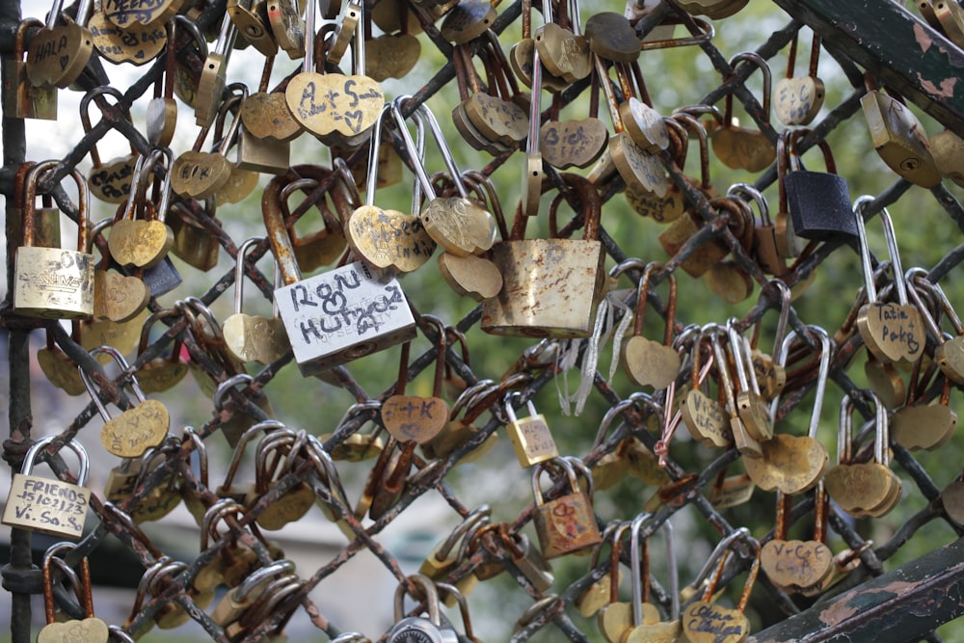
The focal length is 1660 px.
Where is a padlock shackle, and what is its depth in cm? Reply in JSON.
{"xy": [819, 375], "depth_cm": 88.4}
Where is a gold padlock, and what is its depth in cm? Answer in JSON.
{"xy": [549, 278], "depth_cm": 78.9}
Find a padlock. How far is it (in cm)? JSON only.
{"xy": [334, 305], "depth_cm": 77.4}
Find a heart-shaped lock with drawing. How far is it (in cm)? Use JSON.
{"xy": [132, 419], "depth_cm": 85.0}
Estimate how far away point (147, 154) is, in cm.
84.1
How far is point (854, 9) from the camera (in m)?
0.72
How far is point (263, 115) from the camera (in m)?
0.80
